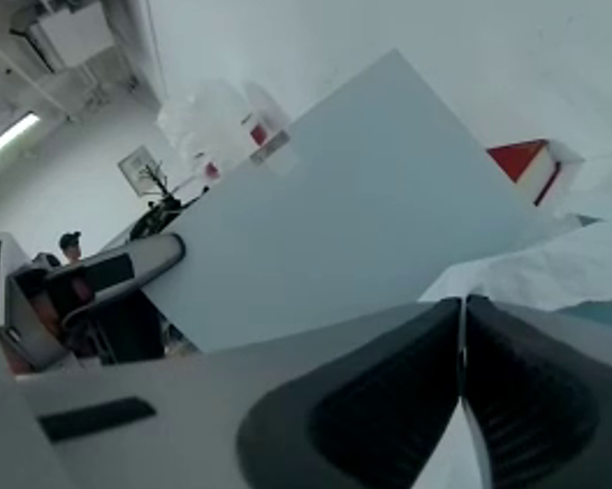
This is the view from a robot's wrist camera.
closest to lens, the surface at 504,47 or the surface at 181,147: The surface at 504,47.
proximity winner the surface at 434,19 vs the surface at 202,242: The surface at 202,242.
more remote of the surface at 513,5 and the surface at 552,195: The surface at 552,195.
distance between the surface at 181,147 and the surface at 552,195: 110.8 cm.
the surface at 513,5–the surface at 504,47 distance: 5.8 cm.
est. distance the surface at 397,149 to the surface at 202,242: 18.7 cm.
